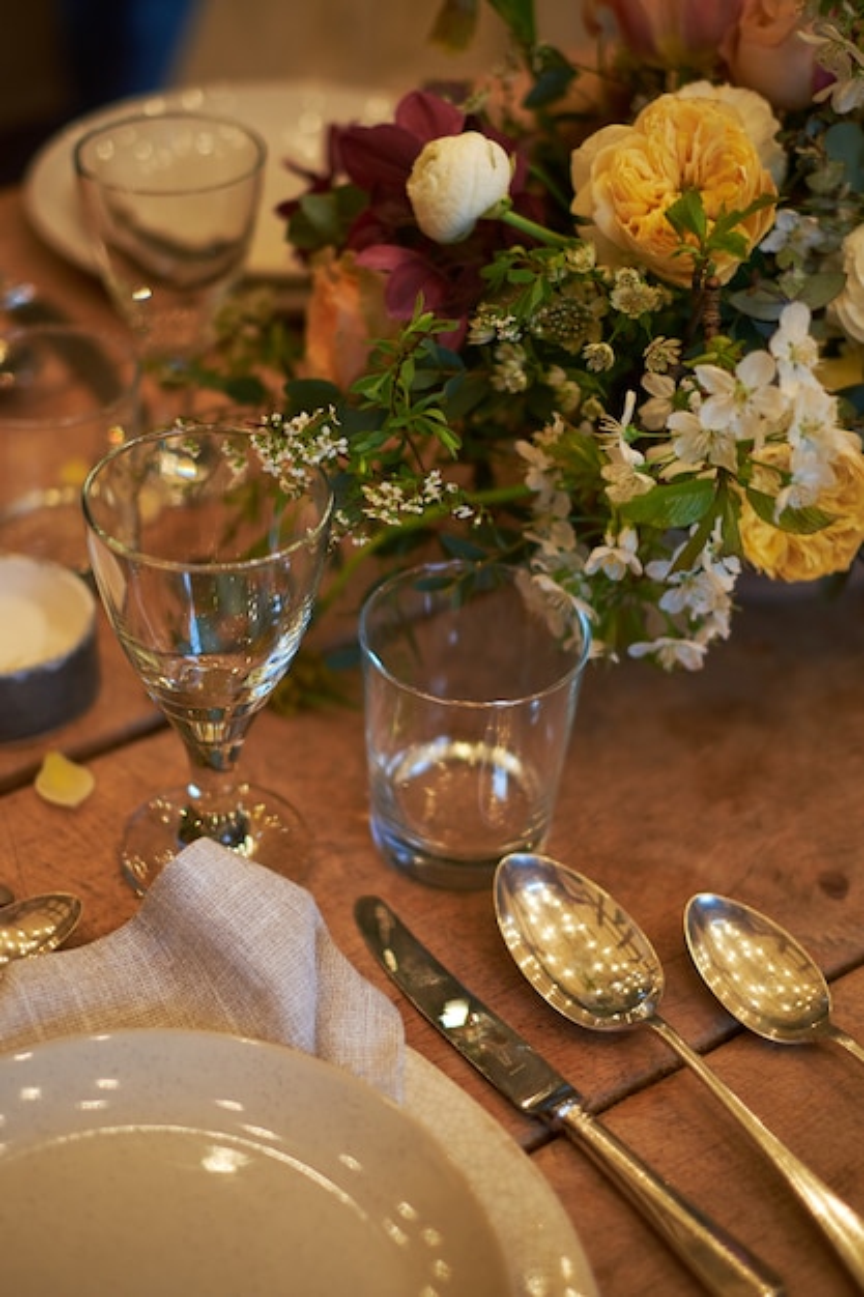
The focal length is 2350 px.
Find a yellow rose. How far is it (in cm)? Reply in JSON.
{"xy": [661, 177], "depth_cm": 77.2}
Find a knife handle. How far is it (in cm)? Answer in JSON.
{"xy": [672, 1213], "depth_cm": 68.7}
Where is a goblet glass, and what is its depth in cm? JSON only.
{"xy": [208, 620], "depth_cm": 76.5}
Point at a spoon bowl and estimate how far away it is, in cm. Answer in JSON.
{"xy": [577, 945], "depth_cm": 77.4}
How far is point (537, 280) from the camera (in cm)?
76.7
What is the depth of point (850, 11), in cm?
77.6
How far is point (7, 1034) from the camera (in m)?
0.717
